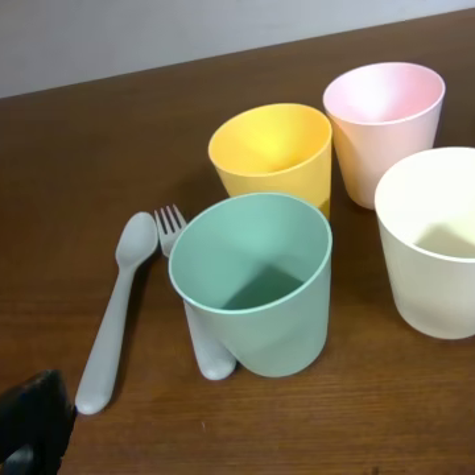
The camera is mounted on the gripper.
### In top-left-origin pixel coordinates, is the y of the yellow cup @ <271, 143> minus the y of the green cup @ <250, 257> negative or positive?
Negative

### Splitting the photo down the middle, which half would be safe to throw away if the pink cup @ <381, 99> is needed, right or left?
Left

### Which way, right or left in the image, would the pink cup @ <381, 99> be shoved if the green cup @ <250, 257> were pushed straight into it?
Right

